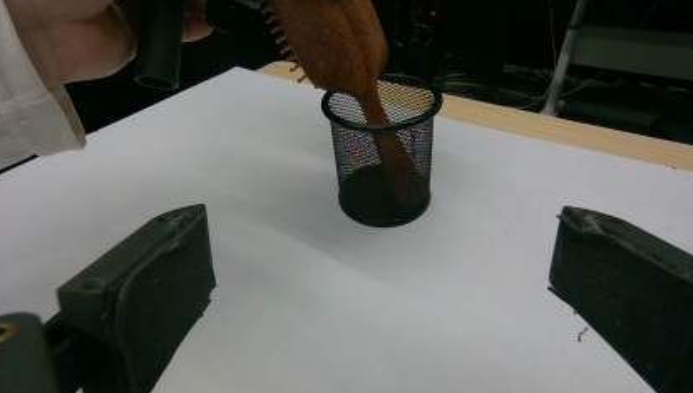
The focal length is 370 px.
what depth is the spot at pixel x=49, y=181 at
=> 398 millimetres.
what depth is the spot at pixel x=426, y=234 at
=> 293 millimetres.
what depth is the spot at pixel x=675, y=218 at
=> 282 millimetres.
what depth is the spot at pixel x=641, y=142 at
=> 395 millimetres.
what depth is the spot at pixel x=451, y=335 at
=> 228 millimetres.
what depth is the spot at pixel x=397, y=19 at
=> 1699 millimetres.
